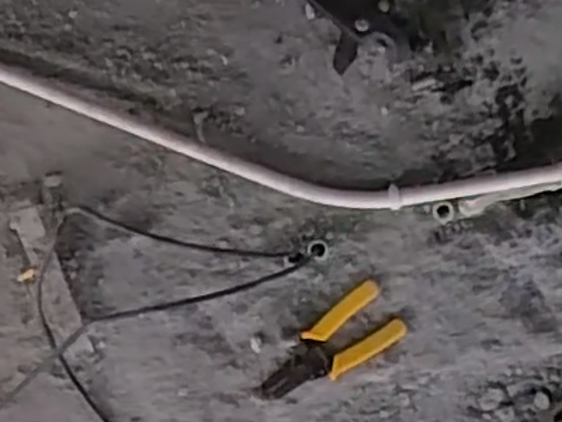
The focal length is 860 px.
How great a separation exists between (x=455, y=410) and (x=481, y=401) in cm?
2.8

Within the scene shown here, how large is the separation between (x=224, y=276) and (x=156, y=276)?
0.221 ft

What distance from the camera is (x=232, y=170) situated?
0.850 metres

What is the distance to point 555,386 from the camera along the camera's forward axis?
86.6cm

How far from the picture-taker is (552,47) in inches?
33.14

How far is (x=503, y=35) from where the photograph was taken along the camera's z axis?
33.05 inches

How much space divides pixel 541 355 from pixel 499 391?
0.189ft

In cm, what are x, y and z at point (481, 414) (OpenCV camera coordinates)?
(20.7, 21.0, 87.8)

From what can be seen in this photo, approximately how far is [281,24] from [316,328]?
0.989ft

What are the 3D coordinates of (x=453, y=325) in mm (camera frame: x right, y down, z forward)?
(173, 115, 860)

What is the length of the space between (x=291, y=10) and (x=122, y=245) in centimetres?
28.5

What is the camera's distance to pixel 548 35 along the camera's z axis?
840 millimetres

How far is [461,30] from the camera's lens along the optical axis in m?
0.839

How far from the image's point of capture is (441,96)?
0.845m

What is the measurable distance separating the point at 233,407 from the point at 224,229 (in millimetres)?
180

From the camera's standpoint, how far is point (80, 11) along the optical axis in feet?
2.821

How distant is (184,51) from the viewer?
85.6 centimetres

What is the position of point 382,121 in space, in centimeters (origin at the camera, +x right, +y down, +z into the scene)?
(10.1, -8.8, 85.1)
